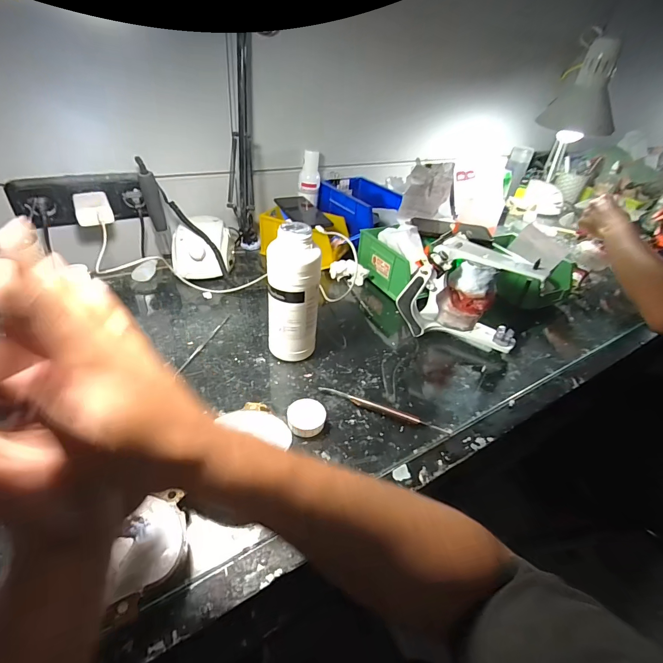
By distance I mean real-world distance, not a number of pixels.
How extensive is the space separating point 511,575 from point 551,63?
1761 millimetres

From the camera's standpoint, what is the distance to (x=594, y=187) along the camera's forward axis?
1374 mm

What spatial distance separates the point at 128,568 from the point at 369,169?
2.985 ft

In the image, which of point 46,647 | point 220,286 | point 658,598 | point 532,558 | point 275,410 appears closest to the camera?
point 46,647

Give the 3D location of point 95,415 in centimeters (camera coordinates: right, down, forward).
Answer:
(-11.3, 4.0, 17.4)

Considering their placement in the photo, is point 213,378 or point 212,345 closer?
point 213,378

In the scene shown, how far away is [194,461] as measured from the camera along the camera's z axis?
0.657 ft

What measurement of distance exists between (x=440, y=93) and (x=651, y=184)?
98.7 centimetres

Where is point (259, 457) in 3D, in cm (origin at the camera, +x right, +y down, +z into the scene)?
(-4.4, 7.7, 22.4)

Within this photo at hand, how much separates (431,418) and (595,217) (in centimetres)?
62.7

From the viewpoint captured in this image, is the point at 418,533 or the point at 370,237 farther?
the point at 370,237

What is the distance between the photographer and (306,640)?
0.462 meters

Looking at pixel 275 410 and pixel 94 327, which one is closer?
pixel 94 327

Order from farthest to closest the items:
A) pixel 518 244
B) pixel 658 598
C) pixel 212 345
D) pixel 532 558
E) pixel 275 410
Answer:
pixel 532 558
pixel 658 598
pixel 518 244
pixel 212 345
pixel 275 410

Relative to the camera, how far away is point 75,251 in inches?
27.63

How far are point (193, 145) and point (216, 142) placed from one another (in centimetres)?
5.0

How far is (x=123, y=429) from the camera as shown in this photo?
0.181 metres

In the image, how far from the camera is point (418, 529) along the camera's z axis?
0.248 metres

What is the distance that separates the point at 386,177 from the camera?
0.918 meters

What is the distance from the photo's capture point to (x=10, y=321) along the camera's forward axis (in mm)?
187

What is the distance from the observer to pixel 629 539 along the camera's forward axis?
991 mm

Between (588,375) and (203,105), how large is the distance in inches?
32.88

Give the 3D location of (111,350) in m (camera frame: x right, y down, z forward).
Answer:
(-0.129, 0.011, 0.214)
